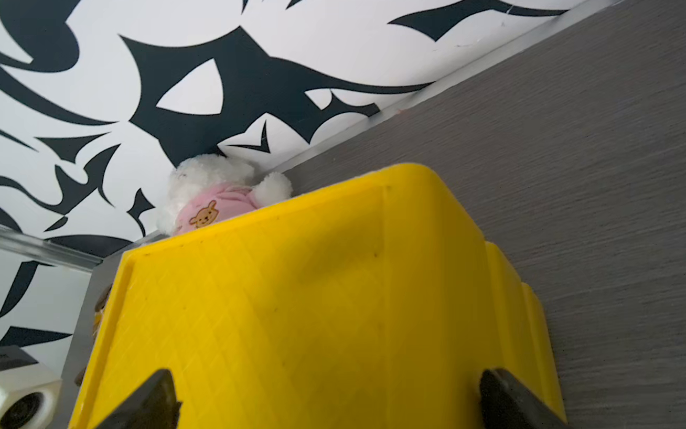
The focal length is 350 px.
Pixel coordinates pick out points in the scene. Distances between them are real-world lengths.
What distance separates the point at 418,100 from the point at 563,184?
0.201 metres

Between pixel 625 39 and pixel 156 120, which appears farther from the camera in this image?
pixel 156 120

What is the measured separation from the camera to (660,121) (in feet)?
0.889

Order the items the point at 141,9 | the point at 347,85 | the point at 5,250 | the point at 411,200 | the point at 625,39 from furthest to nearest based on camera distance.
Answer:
the point at 5,250 > the point at 347,85 > the point at 141,9 > the point at 625,39 > the point at 411,200

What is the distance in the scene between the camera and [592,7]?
0.335 metres

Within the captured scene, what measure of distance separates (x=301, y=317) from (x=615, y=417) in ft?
0.758

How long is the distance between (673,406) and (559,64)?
265 millimetres

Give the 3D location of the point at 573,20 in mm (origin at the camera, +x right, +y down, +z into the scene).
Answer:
(230, -182, 342)

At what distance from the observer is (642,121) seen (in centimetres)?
27.8

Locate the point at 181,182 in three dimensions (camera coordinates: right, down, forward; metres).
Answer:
(-0.214, -0.040, 0.462)

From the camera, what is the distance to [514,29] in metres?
0.366

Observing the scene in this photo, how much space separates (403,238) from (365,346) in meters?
0.032

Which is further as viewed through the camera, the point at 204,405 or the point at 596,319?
the point at 596,319

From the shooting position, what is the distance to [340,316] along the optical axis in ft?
0.376

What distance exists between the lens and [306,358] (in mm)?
117

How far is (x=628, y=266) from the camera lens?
25.3cm

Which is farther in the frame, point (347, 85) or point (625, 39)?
point (347, 85)

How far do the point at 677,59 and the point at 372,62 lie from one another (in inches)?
10.67

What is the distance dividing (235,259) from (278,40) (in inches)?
11.87

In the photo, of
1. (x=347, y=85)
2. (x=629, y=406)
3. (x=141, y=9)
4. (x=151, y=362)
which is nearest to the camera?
(x=151, y=362)

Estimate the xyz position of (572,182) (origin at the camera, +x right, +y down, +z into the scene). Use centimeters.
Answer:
(18.9, -2.6, 29.3)

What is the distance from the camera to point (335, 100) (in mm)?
453

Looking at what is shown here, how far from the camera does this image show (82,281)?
840 millimetres
